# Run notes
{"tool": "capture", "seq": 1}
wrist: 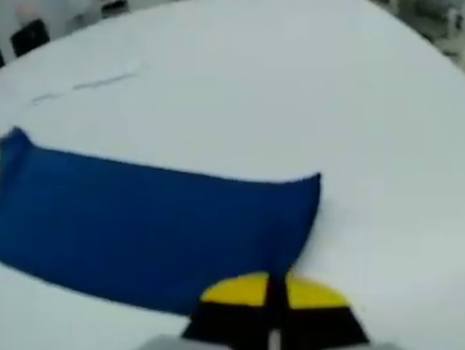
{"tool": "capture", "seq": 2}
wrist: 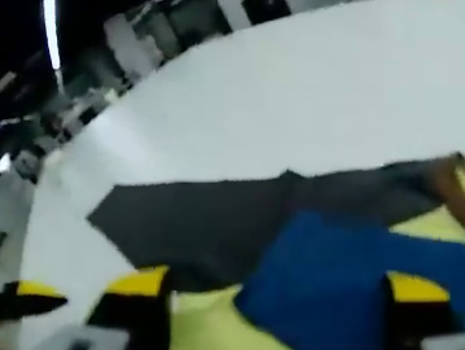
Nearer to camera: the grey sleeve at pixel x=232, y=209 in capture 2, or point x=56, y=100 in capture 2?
the grey sleeve at pixel x=232, y=209 in capture 2
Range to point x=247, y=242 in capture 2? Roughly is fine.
around 209 mm
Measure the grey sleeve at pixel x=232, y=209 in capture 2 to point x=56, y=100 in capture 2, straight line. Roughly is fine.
around 5728 mm
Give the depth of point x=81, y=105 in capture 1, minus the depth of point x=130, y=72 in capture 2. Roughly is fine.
-4870 mm
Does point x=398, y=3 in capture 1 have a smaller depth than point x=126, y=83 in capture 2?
yes
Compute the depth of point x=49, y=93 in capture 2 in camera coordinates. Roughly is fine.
around 4410 mm
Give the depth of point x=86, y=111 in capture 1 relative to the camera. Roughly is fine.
around 307 mm
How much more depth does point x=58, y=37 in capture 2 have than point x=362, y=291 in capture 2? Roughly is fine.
around 3990 mm
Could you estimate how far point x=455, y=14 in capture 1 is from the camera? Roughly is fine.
around 1103 mm
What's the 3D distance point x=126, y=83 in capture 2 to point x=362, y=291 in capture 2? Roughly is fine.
around 5886 mm
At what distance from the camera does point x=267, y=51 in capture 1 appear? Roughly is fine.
around 334 mm
